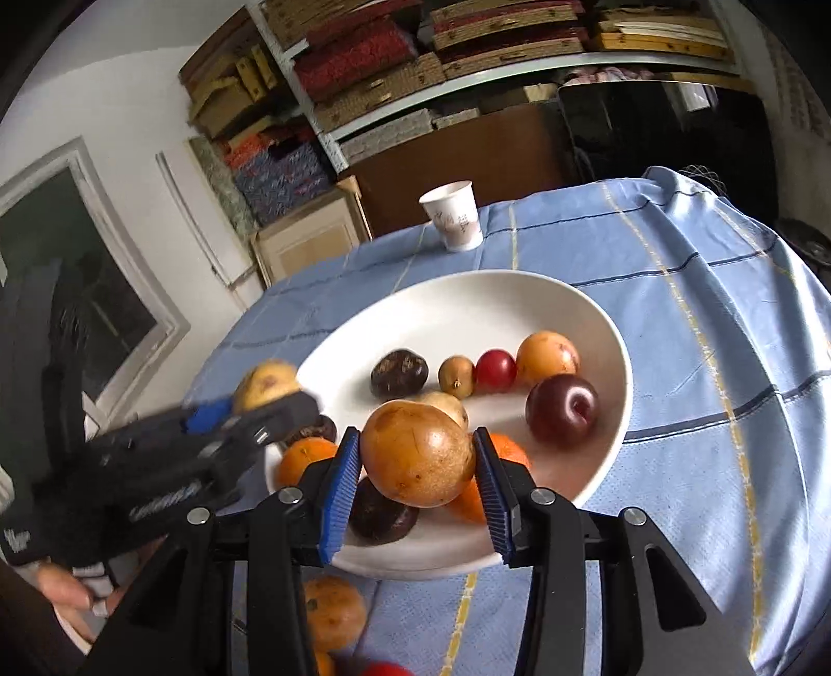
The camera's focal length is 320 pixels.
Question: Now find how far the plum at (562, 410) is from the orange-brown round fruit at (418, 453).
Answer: 8.0 cm

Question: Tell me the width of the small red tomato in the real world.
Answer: 2.7 cm

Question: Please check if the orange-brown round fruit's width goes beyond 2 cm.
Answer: Yes

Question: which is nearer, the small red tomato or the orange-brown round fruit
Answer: The orange-brown round fruit

